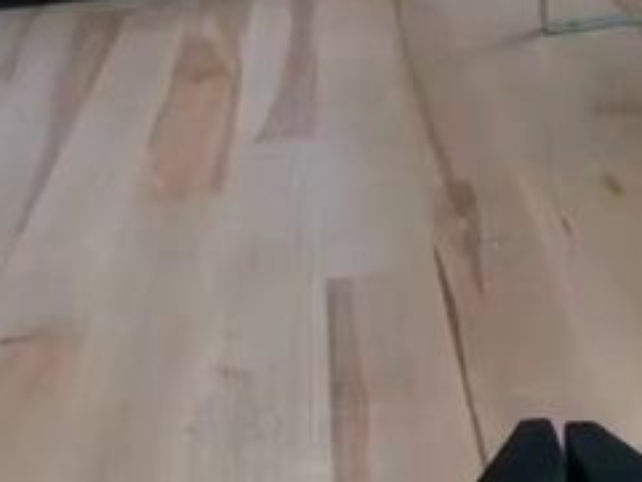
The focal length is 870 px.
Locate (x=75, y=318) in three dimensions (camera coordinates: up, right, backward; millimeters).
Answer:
(-30, -90, -352)

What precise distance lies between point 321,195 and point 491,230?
0.278ft

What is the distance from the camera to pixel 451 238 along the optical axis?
1.173 feet

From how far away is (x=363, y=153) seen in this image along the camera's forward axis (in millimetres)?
435

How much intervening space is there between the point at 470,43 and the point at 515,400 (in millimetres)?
319

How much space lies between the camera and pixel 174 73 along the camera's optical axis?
1.837 feet

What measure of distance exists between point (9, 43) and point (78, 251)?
0.305m

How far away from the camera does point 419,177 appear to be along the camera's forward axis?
15.97 inches

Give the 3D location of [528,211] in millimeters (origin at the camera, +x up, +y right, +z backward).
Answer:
(13, 89, -366)

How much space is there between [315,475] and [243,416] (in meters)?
0.038

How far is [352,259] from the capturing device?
355mm

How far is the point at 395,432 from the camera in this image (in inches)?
10.57

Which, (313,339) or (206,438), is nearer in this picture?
(206,438)

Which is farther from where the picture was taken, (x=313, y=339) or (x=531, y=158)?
(x=531, y=158)

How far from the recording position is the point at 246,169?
43.9 cm

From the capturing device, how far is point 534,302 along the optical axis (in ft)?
1.023

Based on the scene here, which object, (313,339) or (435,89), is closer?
(313,339)
